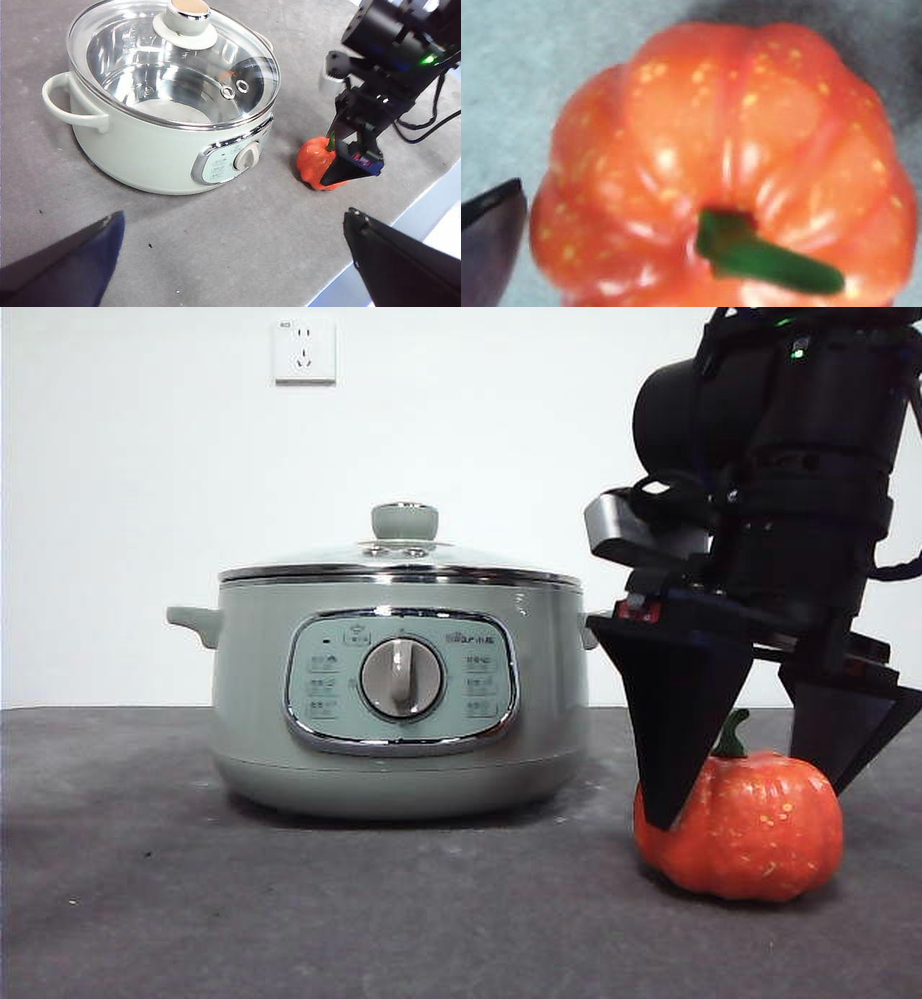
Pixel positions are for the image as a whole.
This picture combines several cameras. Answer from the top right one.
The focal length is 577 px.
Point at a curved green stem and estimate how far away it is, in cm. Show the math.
Pixel: (762, 258)
Edge pixels: (696, 238), (824, 262)
Span in the image = sqrt((824 - 696)**2 + (262 - 238)**2) = 130 px
Physical span ~ 2.0 cm
Distance from the camera = focal length * physical span / span in the image = 577 * 2.0 / 130 = 8.9 cm
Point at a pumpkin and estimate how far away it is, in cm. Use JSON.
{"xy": [723, 193], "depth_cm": 9.5}
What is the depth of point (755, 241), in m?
0.09
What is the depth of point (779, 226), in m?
0.09
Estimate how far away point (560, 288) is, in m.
0.10
